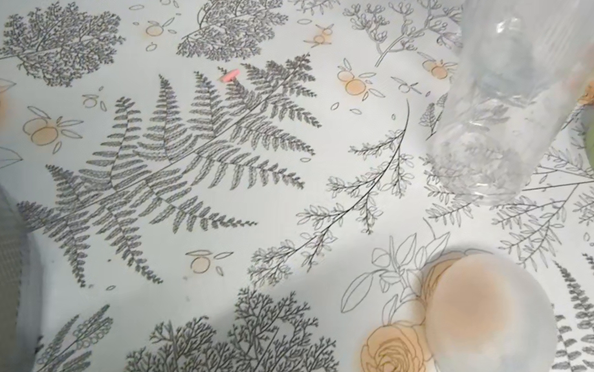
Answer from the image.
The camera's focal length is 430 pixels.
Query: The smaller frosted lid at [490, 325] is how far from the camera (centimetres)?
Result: Somewhere near 17.7 centimetres.
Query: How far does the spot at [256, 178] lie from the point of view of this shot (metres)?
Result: 0.227 metres or so.
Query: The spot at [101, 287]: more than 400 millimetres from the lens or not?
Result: no
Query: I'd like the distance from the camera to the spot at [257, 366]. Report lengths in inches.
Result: About 7.2 inches from the camera.
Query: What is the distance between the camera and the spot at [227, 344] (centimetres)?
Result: 18.8 centimetres from the camera.
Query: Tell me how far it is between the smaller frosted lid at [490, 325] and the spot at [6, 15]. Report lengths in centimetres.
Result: Best guess: 29.9 centimetres.
